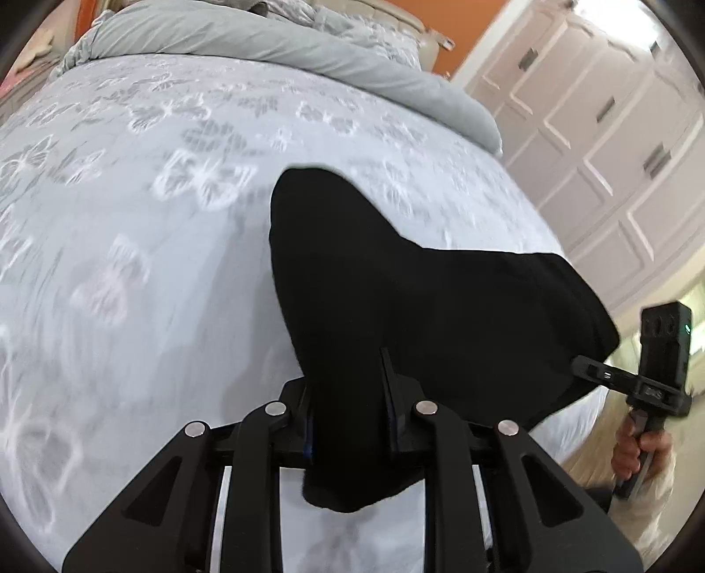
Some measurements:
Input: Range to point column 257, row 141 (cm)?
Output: Estimated at 31.6 centimeters.
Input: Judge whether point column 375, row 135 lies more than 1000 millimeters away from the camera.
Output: No
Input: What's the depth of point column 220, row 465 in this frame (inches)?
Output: I'd estimate 2.4 inches.
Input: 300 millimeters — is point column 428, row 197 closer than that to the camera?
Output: No
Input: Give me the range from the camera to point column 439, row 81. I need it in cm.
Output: Maybe 76.4 centimeters.
